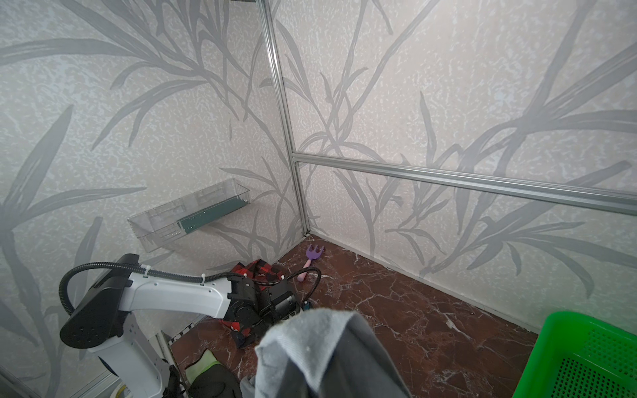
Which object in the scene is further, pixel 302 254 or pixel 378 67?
pixel 302 254

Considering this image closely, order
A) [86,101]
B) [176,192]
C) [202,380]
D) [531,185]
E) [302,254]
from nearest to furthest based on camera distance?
[531,185], [86,101], [202,380], [176,192], [302,254]

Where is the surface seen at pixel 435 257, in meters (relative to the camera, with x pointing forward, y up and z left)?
(0.769, -0.185, -0.431)

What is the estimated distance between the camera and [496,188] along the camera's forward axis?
1.780 feet

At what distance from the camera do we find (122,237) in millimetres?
683

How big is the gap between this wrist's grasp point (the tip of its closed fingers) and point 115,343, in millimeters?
507

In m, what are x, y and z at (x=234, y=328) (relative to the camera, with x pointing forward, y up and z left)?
(0.688, -0.368, 0.231)

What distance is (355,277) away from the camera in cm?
86.8

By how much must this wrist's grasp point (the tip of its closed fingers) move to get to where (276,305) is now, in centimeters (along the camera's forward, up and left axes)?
(42.1, -17.5, 7.6)

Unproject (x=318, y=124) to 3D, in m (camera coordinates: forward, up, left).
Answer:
(0.893, 0.285, -0.032)

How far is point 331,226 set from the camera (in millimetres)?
1093

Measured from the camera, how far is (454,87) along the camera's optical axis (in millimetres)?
545

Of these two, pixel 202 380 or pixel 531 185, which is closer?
pixel 531 185

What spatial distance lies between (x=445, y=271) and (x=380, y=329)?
0.975 ft

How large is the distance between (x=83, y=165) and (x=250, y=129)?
50.8 centimetres

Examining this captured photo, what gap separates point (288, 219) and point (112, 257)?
675 millimetres

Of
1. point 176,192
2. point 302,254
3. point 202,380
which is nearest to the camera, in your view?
point 202,380

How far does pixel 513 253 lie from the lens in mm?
601

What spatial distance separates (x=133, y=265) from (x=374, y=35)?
773 millimetres

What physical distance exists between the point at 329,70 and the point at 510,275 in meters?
0.797

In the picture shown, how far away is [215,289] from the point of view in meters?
0.457

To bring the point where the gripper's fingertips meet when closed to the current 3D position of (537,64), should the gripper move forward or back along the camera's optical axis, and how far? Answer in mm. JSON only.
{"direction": "forward", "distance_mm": 344}

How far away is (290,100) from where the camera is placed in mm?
942

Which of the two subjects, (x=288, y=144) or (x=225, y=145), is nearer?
(x=225, y=145)

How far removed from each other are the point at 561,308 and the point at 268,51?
46.50 inches

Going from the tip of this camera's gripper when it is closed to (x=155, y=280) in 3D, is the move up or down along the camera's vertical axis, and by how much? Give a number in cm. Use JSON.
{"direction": "down", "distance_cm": 8.6}

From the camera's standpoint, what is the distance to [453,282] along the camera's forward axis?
2.478 feet
